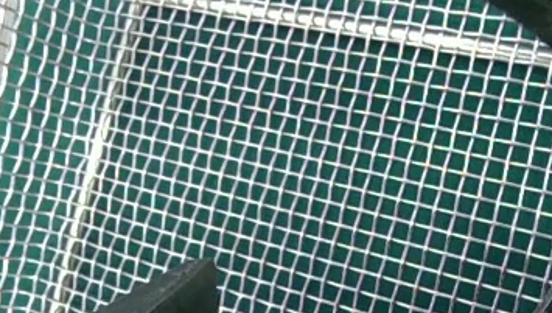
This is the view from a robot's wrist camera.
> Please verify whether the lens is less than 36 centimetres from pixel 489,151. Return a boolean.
true
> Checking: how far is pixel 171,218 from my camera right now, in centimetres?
20.5 centimetres
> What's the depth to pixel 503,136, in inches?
6.3 inches
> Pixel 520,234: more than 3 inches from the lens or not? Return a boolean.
true
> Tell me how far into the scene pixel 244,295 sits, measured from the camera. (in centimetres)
12.3 centimetres
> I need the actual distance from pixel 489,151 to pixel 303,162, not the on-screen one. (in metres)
0.051 metres
